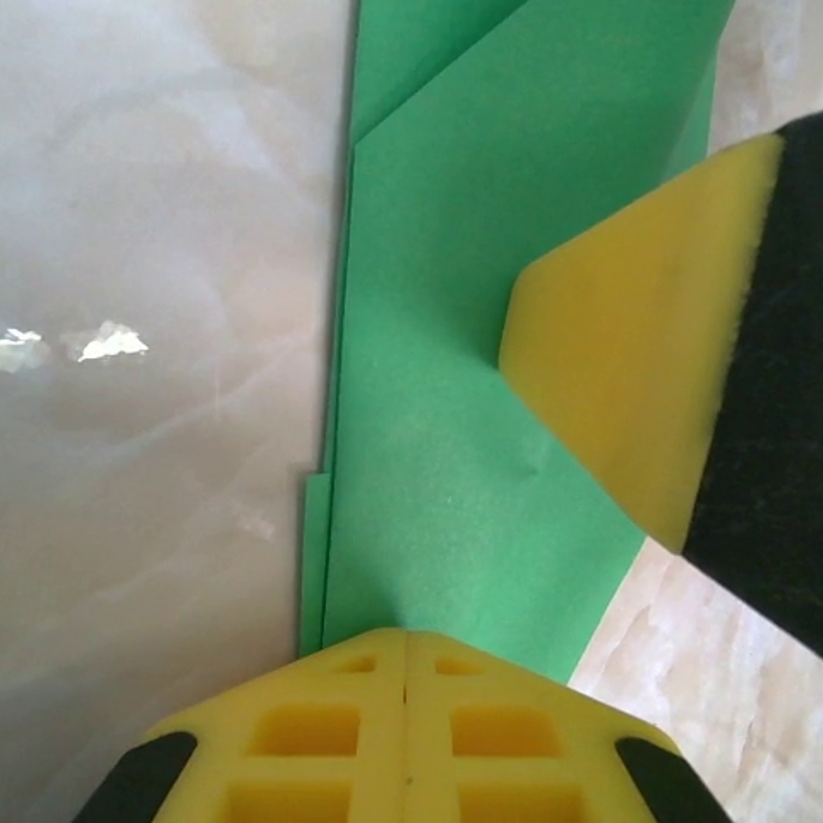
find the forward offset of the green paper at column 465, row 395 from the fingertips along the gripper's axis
0.7 inches
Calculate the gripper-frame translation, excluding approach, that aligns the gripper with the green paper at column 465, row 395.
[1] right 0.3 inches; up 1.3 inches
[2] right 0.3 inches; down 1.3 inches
1
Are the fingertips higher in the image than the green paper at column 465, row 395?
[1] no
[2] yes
1
